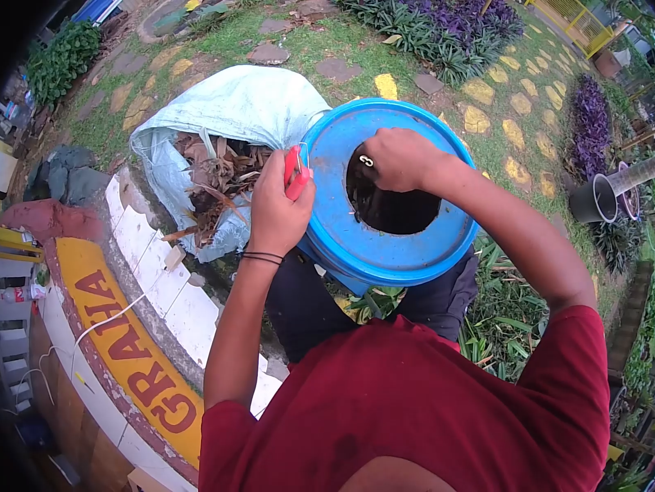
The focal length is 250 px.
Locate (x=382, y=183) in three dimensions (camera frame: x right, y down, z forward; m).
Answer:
(0.072, -0.083, 0.319)

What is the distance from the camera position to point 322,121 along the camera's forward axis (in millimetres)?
353

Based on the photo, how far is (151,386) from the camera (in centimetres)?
70.4

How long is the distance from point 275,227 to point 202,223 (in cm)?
41.5

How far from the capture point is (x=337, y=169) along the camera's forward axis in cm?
35.6

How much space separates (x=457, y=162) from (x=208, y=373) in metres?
0.442

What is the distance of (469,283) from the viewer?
574mm

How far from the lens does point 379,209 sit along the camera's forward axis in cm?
64.7

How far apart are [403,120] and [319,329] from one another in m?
0.476

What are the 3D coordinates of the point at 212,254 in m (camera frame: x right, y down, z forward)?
(-0.318, 0.022, 0.644)

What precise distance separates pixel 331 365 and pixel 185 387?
3.061 feet

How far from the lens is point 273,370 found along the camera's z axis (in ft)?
2.966

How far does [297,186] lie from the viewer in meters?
0.284

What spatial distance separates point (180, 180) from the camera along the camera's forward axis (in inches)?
22.63

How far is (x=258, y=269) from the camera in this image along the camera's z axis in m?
0.302

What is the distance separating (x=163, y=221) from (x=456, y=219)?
122.3 centimetres

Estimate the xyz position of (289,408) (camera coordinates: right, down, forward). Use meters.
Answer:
(-0.056, 0.213, 0.281)

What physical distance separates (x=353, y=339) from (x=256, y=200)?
294 mm
